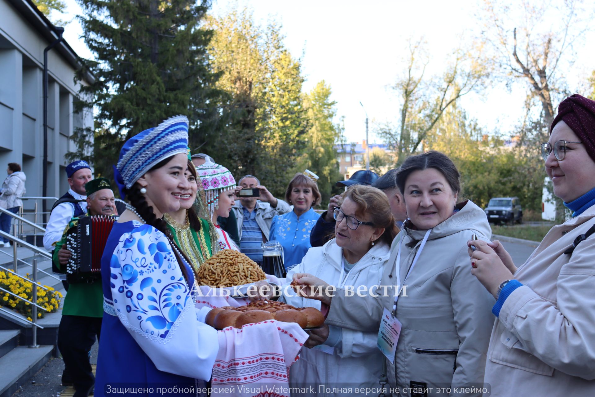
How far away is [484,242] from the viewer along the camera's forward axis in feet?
7.68

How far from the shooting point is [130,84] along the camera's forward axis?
1684cm

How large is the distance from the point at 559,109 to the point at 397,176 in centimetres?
99

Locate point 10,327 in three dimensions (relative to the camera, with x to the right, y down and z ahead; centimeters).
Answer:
(-380, 171, 629)

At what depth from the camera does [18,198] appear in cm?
1276

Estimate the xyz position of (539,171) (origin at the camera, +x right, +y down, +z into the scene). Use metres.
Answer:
(11.76, -1.30, 23.05)

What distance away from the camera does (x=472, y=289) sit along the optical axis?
7.79ft

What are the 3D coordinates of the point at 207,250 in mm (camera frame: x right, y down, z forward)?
(-692, 398, 3641)

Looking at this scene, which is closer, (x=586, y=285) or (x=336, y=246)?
(x=586, y=285)

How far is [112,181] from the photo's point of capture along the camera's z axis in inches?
720

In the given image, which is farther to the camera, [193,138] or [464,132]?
[464,132]

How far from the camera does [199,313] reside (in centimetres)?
269

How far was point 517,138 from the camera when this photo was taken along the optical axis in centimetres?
2503

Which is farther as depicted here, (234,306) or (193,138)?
(193,138)

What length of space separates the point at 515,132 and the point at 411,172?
25.1m

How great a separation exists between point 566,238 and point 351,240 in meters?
1.52

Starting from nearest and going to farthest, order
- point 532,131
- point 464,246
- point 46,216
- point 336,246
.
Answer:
point 464,246 < point 336,246 < point 46,216 < point 532,131

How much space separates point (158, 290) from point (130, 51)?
16.7m

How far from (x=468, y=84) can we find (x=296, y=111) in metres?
19.9

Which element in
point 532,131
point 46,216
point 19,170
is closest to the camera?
point 19,170

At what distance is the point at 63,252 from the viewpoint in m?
4.80

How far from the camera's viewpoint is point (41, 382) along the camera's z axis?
5500mm

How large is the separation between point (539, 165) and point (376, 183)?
22056mm
